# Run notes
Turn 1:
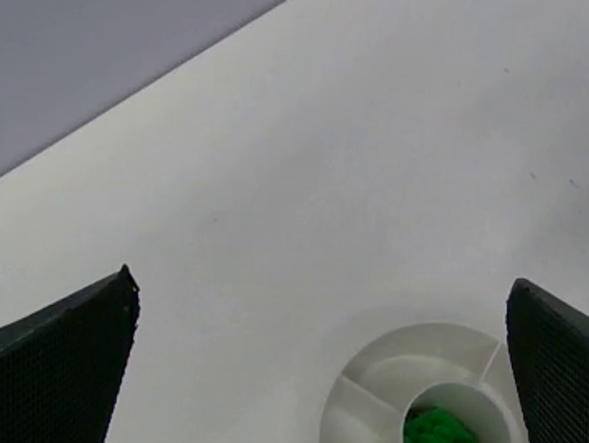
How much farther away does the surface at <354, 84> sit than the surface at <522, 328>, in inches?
18.3
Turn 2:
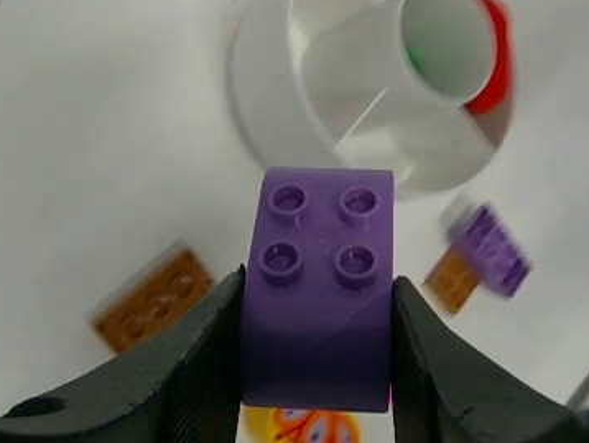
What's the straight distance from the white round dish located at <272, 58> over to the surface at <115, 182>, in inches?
4.2
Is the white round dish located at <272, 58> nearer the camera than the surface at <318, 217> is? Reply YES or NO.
NO
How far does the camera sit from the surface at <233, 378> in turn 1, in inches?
18.6
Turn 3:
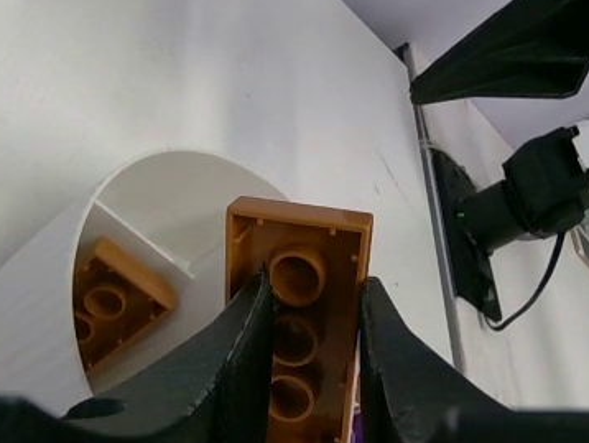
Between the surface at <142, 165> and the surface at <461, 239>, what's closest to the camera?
surface at <142, 165>
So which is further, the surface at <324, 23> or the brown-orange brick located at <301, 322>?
surface at <324, 23>
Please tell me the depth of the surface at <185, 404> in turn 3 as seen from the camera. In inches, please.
3.1
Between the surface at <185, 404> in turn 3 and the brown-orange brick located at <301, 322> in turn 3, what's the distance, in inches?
2.6
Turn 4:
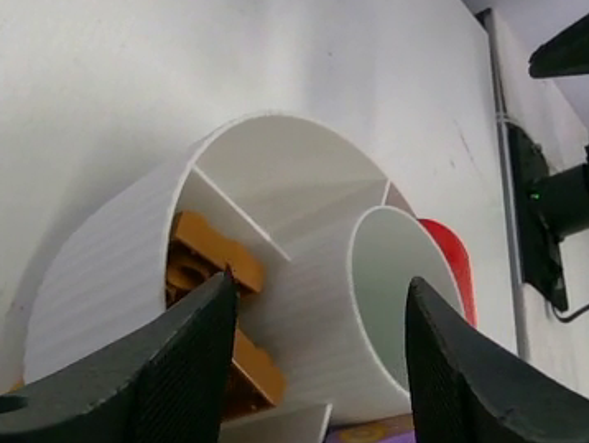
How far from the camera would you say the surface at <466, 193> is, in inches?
21.4
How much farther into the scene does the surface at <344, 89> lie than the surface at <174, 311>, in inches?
12.9
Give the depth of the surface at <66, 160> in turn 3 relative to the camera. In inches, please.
13.1
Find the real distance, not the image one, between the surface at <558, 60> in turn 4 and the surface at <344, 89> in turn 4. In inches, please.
8.5
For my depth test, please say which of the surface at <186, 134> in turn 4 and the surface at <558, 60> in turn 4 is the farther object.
surface at <186, 134> in turn 4
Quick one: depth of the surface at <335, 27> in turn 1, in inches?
24.8
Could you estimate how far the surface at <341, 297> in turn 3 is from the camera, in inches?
5.7
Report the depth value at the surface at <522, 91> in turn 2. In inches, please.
19.5
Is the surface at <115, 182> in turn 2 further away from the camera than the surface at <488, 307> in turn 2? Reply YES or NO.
NO
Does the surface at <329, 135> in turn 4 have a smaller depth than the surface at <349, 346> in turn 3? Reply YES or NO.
NO
